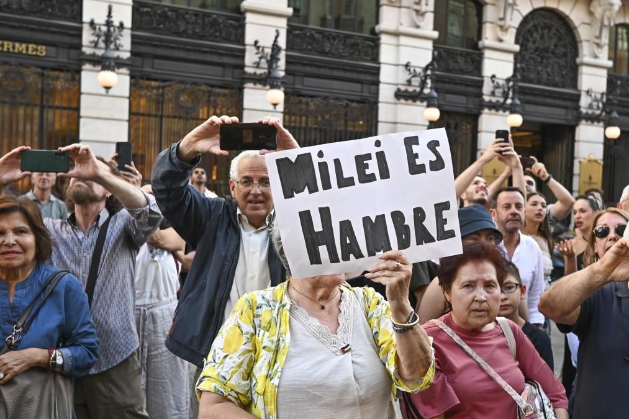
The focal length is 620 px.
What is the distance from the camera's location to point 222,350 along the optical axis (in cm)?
231

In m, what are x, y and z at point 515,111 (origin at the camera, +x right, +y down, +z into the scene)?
(5.19, -2.53, 15.52)

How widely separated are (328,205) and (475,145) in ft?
47.5

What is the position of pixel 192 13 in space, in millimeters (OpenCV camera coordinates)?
(-2580, -4197, 13605)

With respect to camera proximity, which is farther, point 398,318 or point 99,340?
point 99,340

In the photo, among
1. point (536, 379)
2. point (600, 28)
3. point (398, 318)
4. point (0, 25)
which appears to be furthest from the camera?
point (600, 28)

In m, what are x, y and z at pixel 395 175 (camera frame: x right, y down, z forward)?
(0.31, -0.13, 2.33)

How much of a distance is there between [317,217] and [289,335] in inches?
17.8

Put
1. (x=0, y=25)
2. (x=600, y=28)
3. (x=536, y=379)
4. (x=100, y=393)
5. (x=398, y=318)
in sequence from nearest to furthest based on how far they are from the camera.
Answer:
(x=398, y=318) < (x=536, y=379) < (x=100, y=393) < (x=0, y=25) < (x=600, y=28)

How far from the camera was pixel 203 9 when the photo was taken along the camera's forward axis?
13.8 metres

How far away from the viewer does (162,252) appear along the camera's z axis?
534 cm

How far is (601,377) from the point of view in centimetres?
284

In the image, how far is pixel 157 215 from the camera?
12.7ft

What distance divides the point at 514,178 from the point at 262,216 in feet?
9.14

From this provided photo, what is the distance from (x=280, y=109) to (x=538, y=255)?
9666mm

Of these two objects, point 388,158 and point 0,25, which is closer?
point 388,158

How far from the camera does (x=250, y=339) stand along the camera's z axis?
7.60 ft

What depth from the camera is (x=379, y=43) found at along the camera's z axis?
49.2ft

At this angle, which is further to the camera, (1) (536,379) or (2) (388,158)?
(1) (536,379)

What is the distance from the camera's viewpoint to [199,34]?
13692mm

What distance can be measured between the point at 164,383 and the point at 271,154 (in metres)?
3.25

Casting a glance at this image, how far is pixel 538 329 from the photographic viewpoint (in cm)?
353

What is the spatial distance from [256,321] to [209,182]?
11.9 metres
